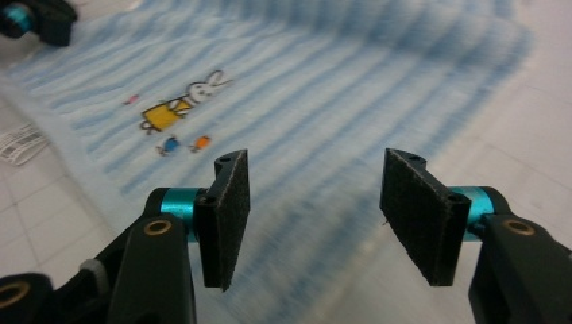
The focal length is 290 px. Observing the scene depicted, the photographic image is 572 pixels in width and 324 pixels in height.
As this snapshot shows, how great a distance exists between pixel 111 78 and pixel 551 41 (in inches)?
11.53

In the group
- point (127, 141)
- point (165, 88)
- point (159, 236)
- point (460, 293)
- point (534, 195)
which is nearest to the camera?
point (159, 236)

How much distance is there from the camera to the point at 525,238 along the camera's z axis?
6.0cm

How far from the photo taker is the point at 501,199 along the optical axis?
7.4 cm

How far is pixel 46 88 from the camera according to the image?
18.7 cm

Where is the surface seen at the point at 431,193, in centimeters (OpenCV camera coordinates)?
(3.6, 0.8, 7.2)

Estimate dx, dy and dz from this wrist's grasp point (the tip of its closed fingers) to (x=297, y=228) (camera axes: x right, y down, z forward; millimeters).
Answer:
(-4, 20, 11)

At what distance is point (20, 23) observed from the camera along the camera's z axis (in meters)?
0.20

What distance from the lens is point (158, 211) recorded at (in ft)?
0.25

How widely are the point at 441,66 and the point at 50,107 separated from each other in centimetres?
24.2

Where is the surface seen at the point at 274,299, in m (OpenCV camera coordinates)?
(-0.004, 0.051, 0.108)

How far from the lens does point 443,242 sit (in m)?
0.07

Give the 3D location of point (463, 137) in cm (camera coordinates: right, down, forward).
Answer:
(9.2, -1.3, 15.0)

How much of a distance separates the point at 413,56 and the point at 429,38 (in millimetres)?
25

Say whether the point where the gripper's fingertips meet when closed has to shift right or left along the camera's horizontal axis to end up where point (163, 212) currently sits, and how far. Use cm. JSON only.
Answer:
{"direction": "left", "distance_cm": 4.0}

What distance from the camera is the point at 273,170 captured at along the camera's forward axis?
0.466 ft

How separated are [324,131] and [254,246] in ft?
0.23

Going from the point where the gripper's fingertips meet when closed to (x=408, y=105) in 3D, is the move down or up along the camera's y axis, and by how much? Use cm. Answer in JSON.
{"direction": "up", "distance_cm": 4.0}

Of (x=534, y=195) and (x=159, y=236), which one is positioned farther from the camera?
(x=534, y=195)

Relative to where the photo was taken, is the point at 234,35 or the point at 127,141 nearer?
the point at 127,141

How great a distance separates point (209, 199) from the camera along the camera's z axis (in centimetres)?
7.4

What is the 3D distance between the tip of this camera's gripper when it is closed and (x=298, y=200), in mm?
21

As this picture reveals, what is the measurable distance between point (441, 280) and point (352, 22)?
19.7 centimetres

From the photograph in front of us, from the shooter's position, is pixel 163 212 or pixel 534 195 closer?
pixel 163 212

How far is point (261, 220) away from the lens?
127 mm

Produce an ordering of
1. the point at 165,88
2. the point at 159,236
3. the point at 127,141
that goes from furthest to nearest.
1. the point at 165,88
2. the point at 127,141
3. the point at 159,236

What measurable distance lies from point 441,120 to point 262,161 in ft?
0.32
